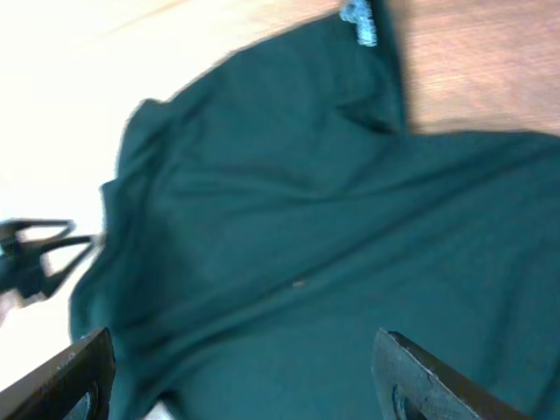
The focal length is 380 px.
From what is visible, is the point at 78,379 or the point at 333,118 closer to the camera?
the point at 78,379

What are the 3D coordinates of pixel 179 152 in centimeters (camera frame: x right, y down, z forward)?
(-12.1, -6.9, 44.4)

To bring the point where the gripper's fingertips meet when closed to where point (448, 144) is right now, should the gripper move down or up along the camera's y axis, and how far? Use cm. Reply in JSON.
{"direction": "up", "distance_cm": 8.9}

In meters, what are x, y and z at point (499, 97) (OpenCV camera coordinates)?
(0.174, -0.089, 0.311)

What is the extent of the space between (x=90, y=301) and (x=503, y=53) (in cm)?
50.5

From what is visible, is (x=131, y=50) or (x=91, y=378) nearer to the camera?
(x=91, y=378)

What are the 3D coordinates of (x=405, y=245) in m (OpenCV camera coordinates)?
(0.106, 0.030, 0.329)

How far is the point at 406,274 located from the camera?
1.072 feet

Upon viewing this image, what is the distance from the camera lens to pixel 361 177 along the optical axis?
35.1cm

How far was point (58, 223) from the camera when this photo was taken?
45.0cm

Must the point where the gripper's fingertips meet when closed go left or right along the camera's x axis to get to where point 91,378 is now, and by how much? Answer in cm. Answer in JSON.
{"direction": "left", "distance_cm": 3.3}

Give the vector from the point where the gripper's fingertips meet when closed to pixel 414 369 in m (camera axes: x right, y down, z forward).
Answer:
(0.034, -0.003, -0.019)

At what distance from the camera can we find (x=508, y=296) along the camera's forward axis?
295 millimetres

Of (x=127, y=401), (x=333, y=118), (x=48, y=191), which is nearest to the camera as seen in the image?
(x=333, y=118)

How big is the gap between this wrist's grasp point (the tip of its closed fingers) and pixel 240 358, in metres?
0.315

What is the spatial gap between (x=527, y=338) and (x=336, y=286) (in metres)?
0.145

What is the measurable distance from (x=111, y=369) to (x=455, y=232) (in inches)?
11.40

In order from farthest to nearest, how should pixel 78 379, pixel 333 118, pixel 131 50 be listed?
pixel 131 50
pixel 333 118
pixel 78 379

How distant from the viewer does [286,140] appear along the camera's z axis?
0.387 metres

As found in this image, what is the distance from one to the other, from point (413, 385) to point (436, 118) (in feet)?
0.972

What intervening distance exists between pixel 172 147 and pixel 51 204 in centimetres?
24.4

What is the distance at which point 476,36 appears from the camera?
1.059ft

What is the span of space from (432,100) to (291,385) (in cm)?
28.7

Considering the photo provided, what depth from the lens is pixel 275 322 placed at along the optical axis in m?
0.372

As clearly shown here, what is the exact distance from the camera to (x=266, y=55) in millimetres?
408

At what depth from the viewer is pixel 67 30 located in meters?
0.536
